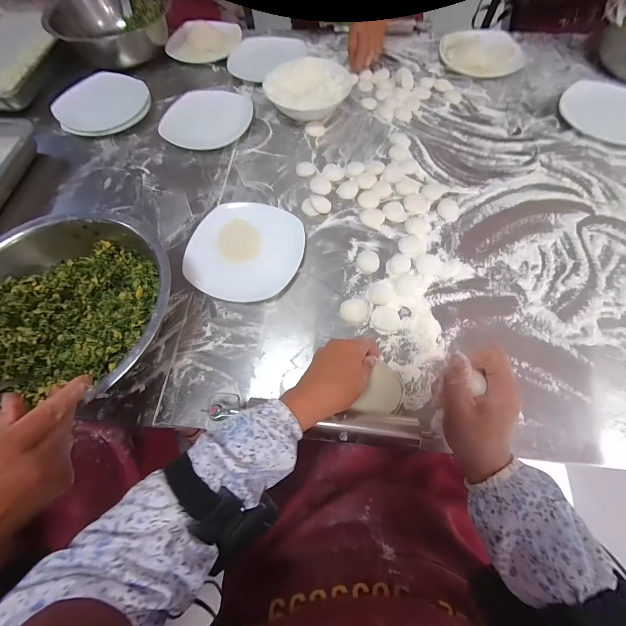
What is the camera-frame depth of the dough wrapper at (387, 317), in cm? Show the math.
Edges: (370, 319), (400, 319)
Actual size parallel to the image plane ~ 4.3 cm
Size in pixels = 400 - 370 = 30 px
Focal length ~ 280 px
Distance from the camera = focal length * actual size / size in pixels = 280 * 4.3 / 30 = 40.1 cm
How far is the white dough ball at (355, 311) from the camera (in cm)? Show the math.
Edges: (339, 311), (368, 311)
Actual size parallel to the image plane ~ 4.2 cm
Size in pixels = 368 - 339 = 29 px
Distance from the camera = focal length * actual size / size in pixels = 280 * 4.2 / 29 = 40.6 cm
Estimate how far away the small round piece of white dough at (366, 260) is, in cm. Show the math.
Edges: (368, 250), (368, 273)
Actual size parallel to the image plane ~ 3.7 cm
Size in pixels = 273 - 250 = 23 px
Distance from the camera = focal length * actual size / size in pixels = 280 * 3.7 / 23 = 45.0 cm
